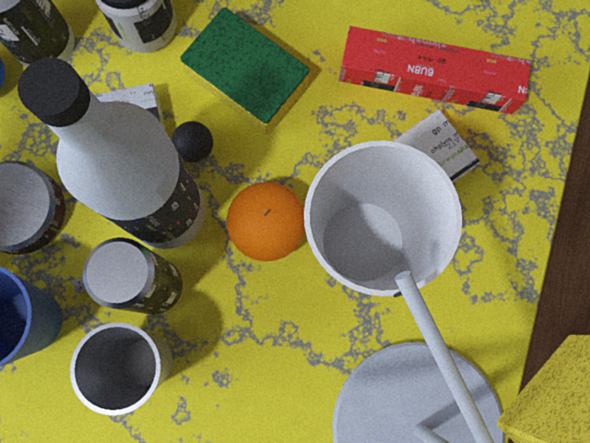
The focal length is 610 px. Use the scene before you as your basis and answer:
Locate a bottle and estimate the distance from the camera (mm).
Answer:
[115,157], 367 mm

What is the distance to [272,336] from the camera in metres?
0.574

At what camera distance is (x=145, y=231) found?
0.487 metres

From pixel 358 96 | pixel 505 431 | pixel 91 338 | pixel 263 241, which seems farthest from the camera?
pixel 358 96

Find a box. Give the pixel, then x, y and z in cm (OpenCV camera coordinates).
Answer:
(434,70), at (13.3, -14.4, 58.5)

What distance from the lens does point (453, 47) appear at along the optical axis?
59.0cm

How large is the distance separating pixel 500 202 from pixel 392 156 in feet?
0.907

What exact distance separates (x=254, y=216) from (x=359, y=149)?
19.1 centimetres

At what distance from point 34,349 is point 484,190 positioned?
438 millimetres

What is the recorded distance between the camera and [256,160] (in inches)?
23.80

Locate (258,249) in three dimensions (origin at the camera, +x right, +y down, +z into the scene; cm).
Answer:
(-3.2, 2.4, 53.4)

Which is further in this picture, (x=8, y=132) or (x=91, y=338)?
(x=8, y=132)

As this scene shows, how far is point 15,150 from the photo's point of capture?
1.977 feet

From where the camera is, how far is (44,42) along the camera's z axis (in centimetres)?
57.4

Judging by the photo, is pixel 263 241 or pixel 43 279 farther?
pixel 43 279

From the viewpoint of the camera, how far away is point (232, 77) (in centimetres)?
58.1

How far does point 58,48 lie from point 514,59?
44.1 centimetres

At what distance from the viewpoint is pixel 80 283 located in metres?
0.573

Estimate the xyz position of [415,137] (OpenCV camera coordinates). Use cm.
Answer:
(11.4, -7.9, 58.1)
